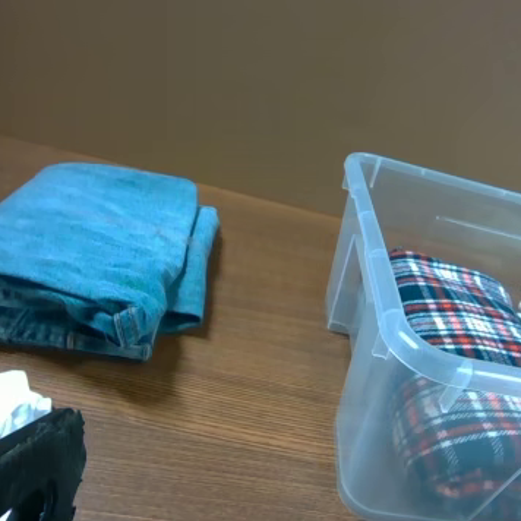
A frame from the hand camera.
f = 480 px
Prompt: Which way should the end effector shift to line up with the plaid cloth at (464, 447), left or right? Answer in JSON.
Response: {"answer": "right"}

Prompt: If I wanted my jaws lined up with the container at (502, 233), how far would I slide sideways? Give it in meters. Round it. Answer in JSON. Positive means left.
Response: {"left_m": -0.18}

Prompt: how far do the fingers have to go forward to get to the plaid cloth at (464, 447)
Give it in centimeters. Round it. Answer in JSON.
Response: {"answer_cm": 10}

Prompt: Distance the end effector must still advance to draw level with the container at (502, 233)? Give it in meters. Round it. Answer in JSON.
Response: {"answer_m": 0.35}

